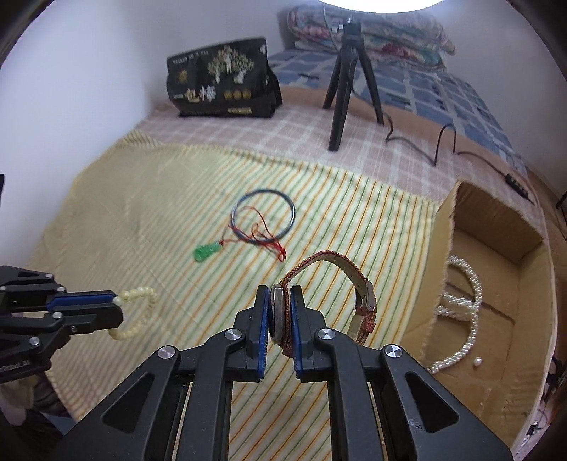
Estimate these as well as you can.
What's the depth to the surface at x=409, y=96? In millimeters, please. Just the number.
431

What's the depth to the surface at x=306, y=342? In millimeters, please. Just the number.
75

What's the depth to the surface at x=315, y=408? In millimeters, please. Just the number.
131

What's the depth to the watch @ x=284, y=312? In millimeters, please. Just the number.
100

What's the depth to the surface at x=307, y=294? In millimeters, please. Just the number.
185

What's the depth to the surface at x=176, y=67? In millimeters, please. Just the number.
309

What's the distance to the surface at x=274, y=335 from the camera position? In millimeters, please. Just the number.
99

